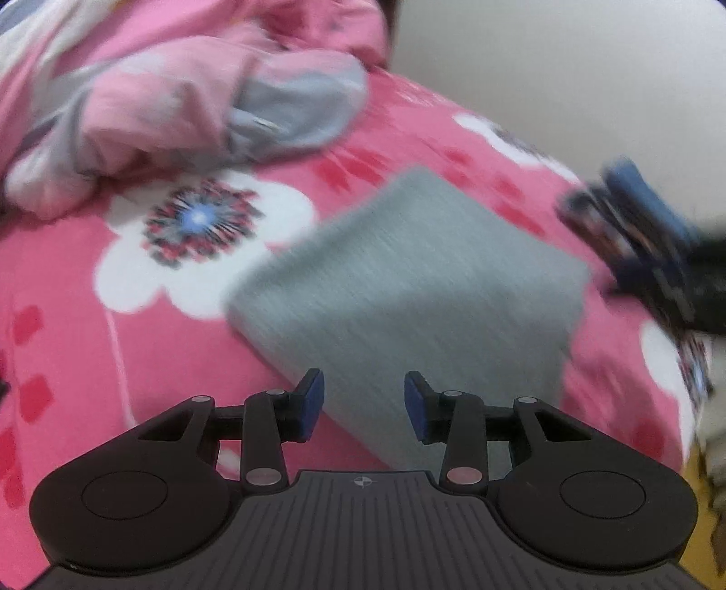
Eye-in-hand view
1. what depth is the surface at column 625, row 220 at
Around 31.0 centimeters.
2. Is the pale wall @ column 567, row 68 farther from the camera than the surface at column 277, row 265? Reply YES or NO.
YES.
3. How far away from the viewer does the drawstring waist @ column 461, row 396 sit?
Not in this picture.
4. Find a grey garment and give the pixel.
column 409, row 291
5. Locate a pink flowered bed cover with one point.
column 91, row 363
